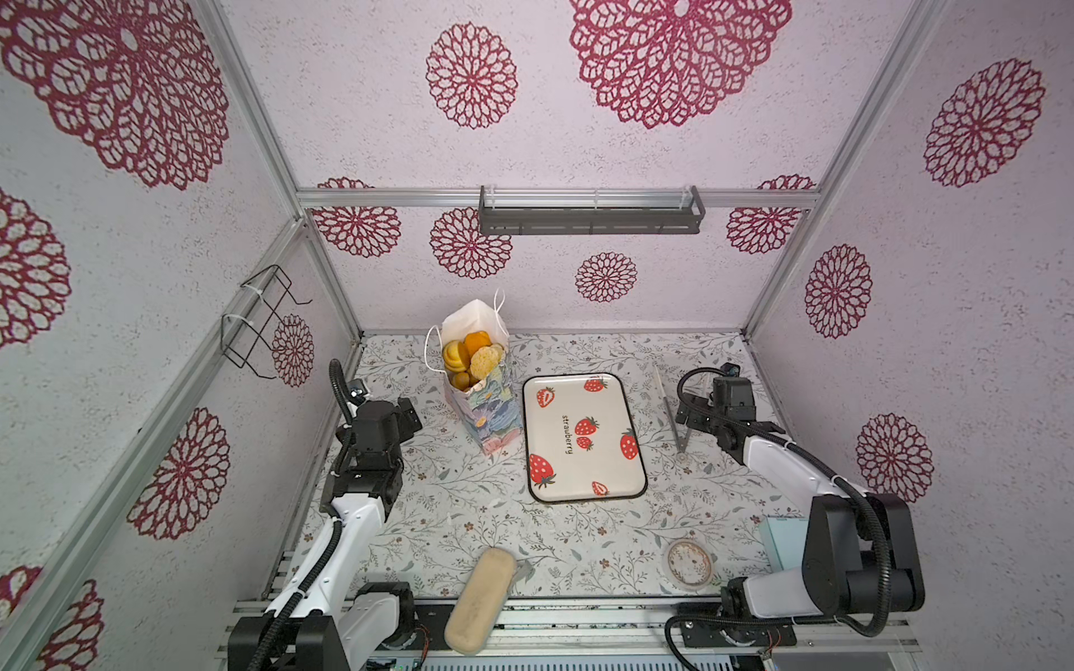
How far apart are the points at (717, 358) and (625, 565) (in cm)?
65.3
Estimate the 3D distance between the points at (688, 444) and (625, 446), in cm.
15.1
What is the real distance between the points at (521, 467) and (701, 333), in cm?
68.6
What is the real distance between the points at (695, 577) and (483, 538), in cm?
42.8
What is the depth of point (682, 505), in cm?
91.0
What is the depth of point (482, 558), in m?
0.81
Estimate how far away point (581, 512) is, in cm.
89.9
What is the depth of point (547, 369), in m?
1.16
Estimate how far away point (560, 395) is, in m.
1.10
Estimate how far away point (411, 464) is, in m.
0.97
